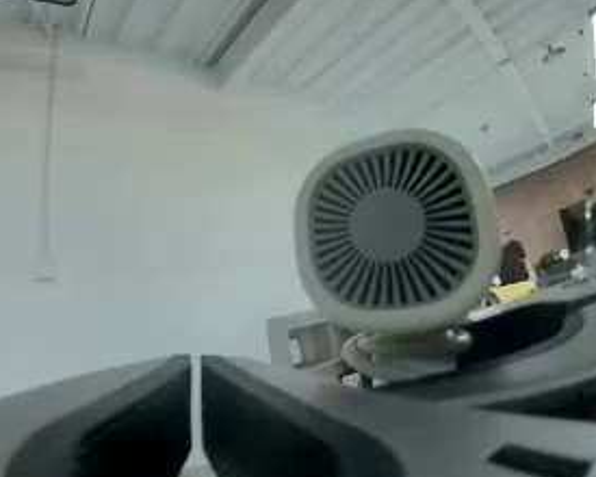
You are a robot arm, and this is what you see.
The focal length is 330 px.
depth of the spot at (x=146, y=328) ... 4.3 feet.
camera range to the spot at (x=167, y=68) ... 5.7 feet.
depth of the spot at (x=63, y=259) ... 3.6 feet.
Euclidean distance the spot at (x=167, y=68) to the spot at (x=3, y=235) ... 4.5 feet.
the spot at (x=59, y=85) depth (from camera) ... 3.9 feet.
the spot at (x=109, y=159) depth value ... 4.4 feet.
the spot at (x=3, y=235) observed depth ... 3.1 feet.
